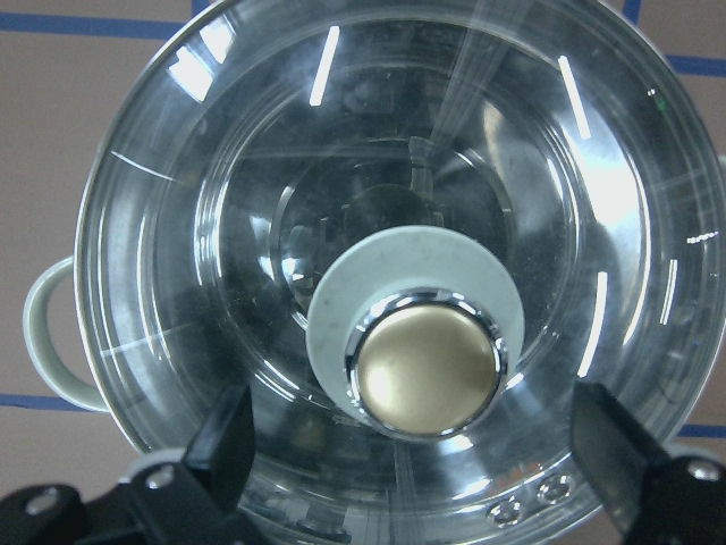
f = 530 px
Operator: How far across, left or right, is the brass-coloured knob seen at (425, 369) from the jaws? Tell me briefly.
Robot: 3 millimetres to the right, roughly.
Operator: I'd like the distance from the camera to the brass-coloured knob seen at (425, 369). Tell me briefly.
Robot: 141 millimetres or so.
